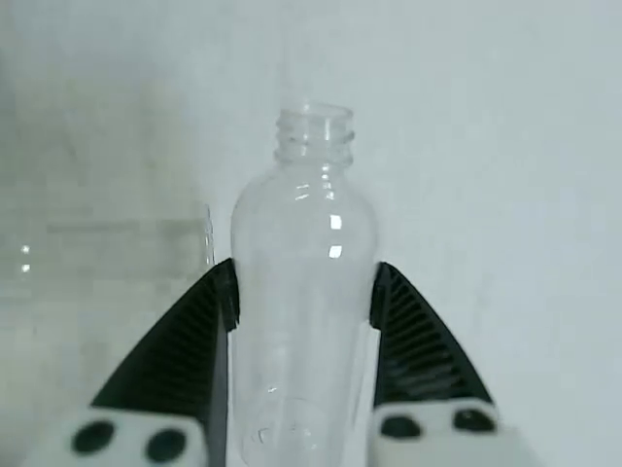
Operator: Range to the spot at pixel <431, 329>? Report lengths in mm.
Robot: 105 millimeters
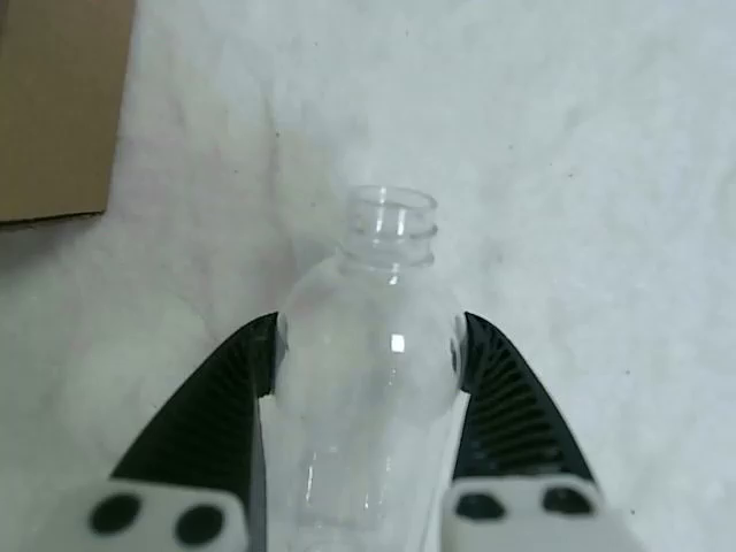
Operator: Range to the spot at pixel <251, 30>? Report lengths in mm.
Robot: 157 millimeters
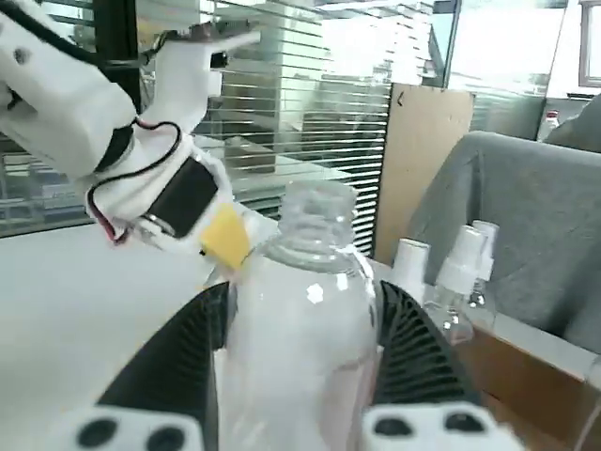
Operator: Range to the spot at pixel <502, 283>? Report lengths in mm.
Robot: 523 millimeters
